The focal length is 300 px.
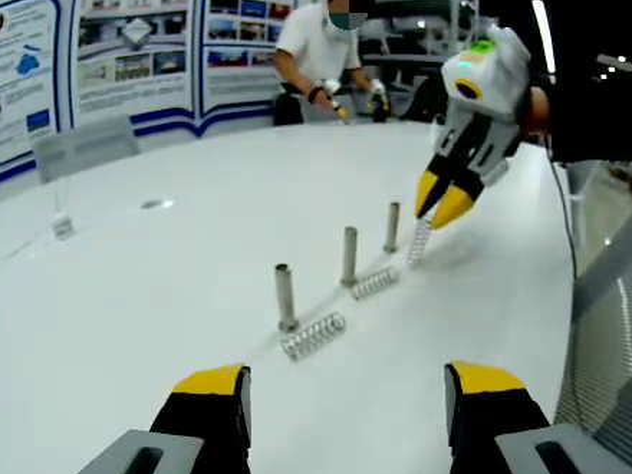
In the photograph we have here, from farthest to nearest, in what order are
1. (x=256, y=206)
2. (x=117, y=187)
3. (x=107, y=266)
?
(x=117, y=187)
(x=256, y=206)
(x=107, y=266)

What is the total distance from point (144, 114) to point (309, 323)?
220.0 centimetres

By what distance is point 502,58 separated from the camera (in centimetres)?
18.3

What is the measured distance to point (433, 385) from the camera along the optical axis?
0.185m

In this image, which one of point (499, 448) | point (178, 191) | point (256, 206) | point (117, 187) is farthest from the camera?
point (117, 187)

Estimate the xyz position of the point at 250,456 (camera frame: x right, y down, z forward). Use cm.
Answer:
(-4.1, 12.8, 14.2)

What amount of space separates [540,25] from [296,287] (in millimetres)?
4510

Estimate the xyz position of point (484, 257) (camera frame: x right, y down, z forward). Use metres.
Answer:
(0.204, 0.027, 0.329)

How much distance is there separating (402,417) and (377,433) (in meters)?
0.021

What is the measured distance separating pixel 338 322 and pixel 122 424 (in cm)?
18.5

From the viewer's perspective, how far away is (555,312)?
23.1 cm

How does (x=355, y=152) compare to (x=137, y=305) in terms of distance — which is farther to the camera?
(x=355, y=152)

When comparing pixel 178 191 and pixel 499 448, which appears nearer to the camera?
pixel 499 448

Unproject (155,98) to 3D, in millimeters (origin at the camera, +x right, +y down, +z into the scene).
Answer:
(-1179, -977, 1822)

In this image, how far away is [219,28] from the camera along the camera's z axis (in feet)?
6.206

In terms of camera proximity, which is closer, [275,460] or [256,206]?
[275,460]

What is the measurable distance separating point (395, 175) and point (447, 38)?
81.35 inches

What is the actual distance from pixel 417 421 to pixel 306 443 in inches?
2.76

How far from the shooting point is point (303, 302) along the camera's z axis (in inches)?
10.72

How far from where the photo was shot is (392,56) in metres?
2.219

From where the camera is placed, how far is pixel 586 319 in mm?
230

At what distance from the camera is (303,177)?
611 millimetres

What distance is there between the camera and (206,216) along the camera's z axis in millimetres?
441
